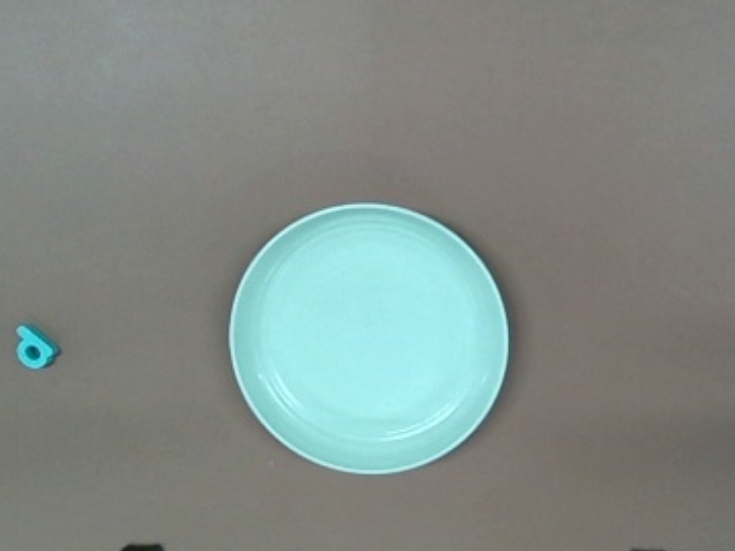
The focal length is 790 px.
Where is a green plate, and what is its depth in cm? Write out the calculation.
Location: (367, 315)
Opposite edges: (231, 339), (507, 339)
Size in pixels = 507 - 231 = 276 px
Real size ≈ 19.8 cm
Depth = focal length × real size / size in pixels = 790 × 19.8 / 276 = 56.7 cm
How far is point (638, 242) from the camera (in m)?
0.56
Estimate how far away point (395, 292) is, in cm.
57.2
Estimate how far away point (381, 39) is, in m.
0.55
